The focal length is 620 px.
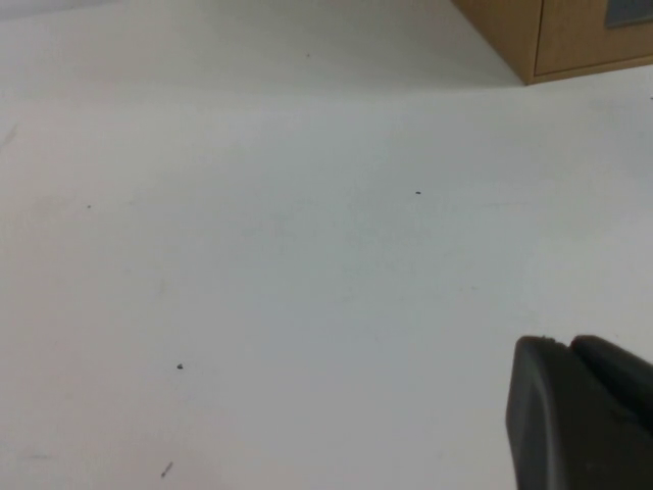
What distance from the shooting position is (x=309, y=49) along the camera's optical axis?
458mm

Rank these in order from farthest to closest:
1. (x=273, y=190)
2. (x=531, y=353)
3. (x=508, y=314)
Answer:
(x=273, y=190), (x=508, y=314), (x=531, y=353)

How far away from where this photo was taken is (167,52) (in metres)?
0.486

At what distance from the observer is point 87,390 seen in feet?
0.757

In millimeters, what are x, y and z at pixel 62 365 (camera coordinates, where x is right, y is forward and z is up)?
(-103, 241, -44)

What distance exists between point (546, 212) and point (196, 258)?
6.29 inches

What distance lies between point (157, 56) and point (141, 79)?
0.041 meters

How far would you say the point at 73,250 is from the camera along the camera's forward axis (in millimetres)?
298

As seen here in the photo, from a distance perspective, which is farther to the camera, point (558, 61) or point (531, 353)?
point (558, 61)

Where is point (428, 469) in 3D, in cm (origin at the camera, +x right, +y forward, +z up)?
(3.0, 19.2, -6.7)

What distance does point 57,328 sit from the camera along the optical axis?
0.258 metres

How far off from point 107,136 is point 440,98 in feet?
0.675

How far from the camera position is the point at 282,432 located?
0.208 meters

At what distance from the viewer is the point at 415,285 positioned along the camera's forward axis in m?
0.254

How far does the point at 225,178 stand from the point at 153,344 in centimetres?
11.8

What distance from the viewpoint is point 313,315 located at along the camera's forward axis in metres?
0.247

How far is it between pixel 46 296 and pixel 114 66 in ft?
0.854

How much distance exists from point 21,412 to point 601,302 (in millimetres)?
217

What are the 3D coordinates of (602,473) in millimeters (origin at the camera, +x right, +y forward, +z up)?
(31, 72, -26)

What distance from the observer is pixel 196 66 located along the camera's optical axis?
0.458 m

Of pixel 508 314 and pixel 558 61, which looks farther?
pixel 558 61

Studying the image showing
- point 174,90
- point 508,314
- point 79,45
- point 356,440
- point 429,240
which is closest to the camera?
point 356,440

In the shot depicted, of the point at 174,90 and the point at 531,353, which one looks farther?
the point at 174,90
